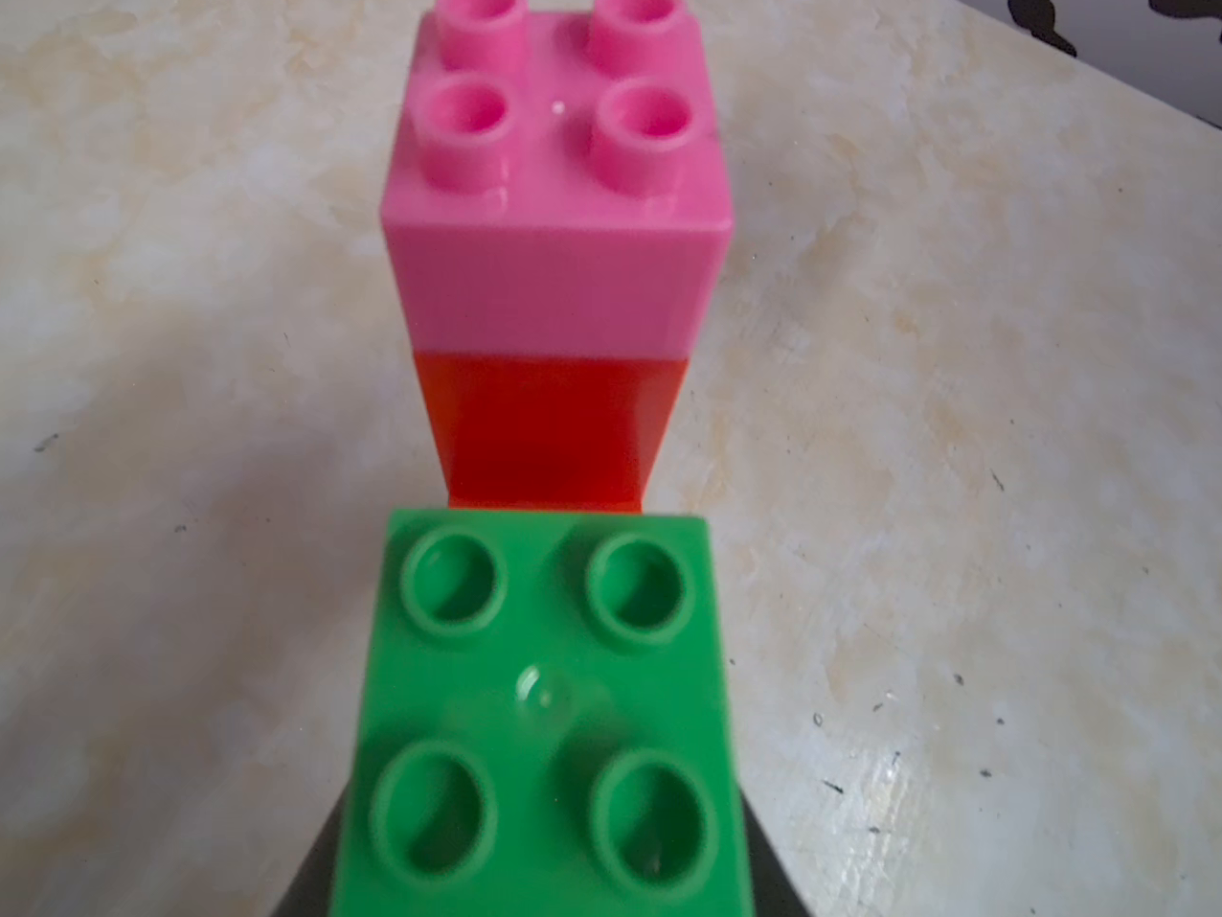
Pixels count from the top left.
Input: If the photo were read like a map with north at the top, which of the pink brick @ (559, 219) or the square green lego brick @ (540, 802) would be further north?
(A) the square green lego brick
(B) the pink brick
Output: B
Input: If the photo were read like a map with north at the top, which of the pink brick @ (559, 219) or the square green lego brick @ (540, 802) would be further north?
(A) the square green lego brick
(B) the pink brick
Output: B
